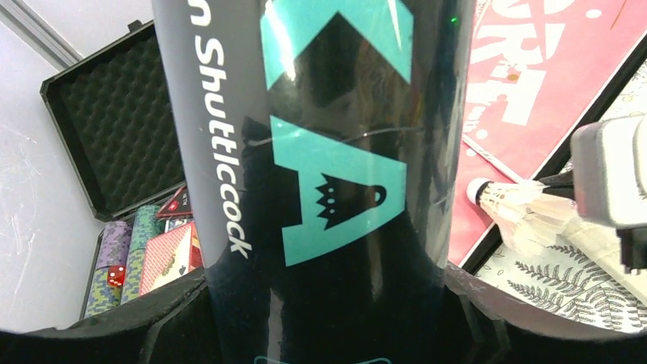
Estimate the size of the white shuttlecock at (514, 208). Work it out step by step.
Physical size ~ 8.7 cm
Endpoints: (470, 183), (558, 234)
Size in the image = sqrt((558 - 470)**2 + (234 - 183)**2) = 102 px
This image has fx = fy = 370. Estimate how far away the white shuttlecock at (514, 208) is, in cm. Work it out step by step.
Distance = focal length * physical size / size in the image = 370 * 8.7 / 102 = 31.6 cm
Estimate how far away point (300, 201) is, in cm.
6.5
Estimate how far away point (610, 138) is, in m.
0.13
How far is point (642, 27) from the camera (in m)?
0.40
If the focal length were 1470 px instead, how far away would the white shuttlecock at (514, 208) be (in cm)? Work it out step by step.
Distance = focal length * physical size / size in the image = 1470 * 8.7 / 102 = 125.4 cm
